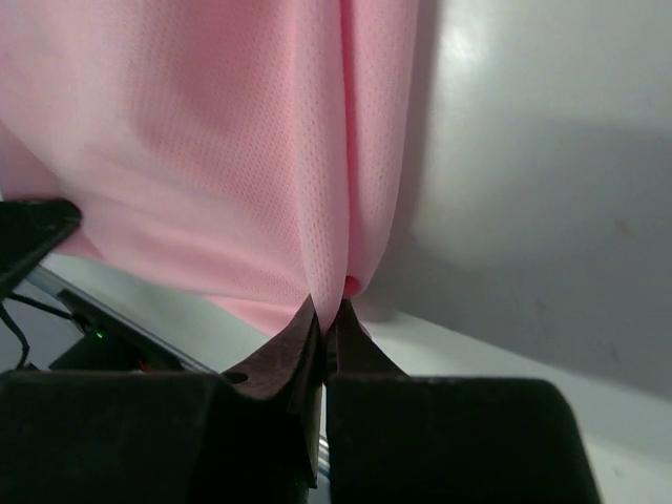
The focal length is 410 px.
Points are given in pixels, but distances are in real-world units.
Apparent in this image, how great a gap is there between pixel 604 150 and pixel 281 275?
106 mm

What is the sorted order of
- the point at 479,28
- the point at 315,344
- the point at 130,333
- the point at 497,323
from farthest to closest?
1. the point at 130,333
2. the point at 497,323
3. the point at 315,344
4. the point at 479,28

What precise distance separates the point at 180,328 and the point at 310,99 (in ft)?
0.854

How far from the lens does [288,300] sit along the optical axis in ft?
0.511

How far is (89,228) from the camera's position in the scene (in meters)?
0.210

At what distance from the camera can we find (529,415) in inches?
1.25

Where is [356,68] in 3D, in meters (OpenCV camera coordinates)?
(0.003, -0.039, 0.088)

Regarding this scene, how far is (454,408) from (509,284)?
0.272ft

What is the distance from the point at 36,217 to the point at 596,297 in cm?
23.6

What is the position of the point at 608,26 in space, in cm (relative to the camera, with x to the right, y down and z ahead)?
(4.1, -3.5, 6.4)

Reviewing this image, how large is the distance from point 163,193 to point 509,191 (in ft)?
0.405

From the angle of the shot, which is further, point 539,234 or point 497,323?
point 497,323

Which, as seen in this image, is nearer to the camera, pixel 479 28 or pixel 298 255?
pixel 479 28

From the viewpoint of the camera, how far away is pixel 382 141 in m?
0.095

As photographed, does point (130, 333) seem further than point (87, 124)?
Yes

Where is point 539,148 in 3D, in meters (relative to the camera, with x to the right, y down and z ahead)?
(0.038, -0.020, 0.081)

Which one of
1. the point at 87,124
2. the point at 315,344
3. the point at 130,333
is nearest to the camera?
the point at 315,344

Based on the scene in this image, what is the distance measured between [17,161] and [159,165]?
110mm

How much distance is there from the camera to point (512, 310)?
0.370 ft

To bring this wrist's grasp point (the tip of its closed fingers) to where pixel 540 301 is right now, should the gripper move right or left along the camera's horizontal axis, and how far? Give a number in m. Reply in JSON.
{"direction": "right", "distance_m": 0.056}

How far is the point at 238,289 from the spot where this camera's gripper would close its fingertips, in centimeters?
4.0

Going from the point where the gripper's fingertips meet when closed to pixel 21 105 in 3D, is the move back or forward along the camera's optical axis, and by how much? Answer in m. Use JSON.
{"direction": "forward", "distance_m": 0.021}

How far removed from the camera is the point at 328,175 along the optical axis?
0.103 meters

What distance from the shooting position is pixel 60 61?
0.139 m

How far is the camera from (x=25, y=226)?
0.199 metres

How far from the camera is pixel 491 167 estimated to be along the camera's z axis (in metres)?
0.089

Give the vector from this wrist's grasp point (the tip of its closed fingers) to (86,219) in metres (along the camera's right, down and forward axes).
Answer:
(-0.125, -0.034, 0.058)
